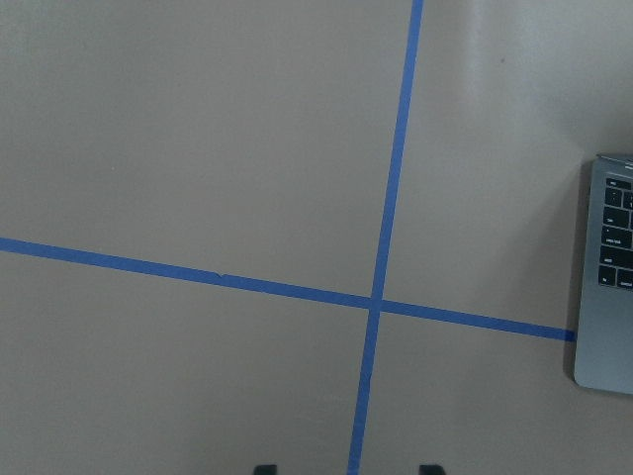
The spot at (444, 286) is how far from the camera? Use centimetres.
40.5 centimetres
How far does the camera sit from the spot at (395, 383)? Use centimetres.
38.9 centimetres
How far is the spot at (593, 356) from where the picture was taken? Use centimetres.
41.1 centimetres
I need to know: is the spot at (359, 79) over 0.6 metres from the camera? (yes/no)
no
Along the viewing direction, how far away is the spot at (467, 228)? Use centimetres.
41.4 centimetres
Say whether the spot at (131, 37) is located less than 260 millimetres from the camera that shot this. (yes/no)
no
